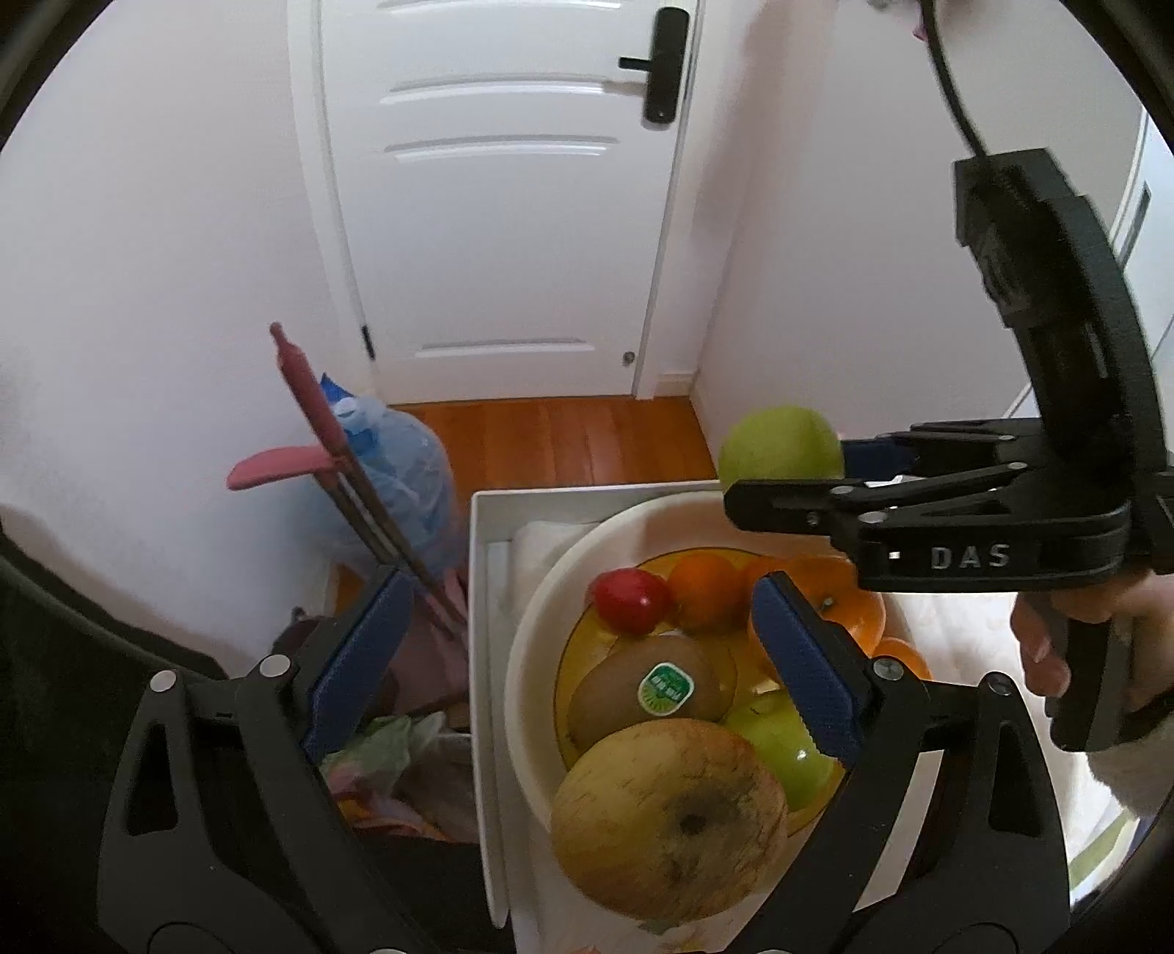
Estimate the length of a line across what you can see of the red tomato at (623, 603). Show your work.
Real size ≈ 3.3 cm
Opposite edges: (601, 619), (662, 578)
Size in pixels = √((662 − 601)² + (619 − 578)²) = 73 px
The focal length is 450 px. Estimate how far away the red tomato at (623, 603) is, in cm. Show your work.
Distance = focal length × real size / size in pixels = 450 × 3.3 / 73 = 20.3 cm
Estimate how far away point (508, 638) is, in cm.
18.0
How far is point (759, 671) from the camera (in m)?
0.180
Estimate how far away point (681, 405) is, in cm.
142.7
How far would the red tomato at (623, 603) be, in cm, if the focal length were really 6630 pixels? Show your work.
Distance = focal length × real size / size in pixels = 6630 × 3.3 / 73 = 299.7 cm
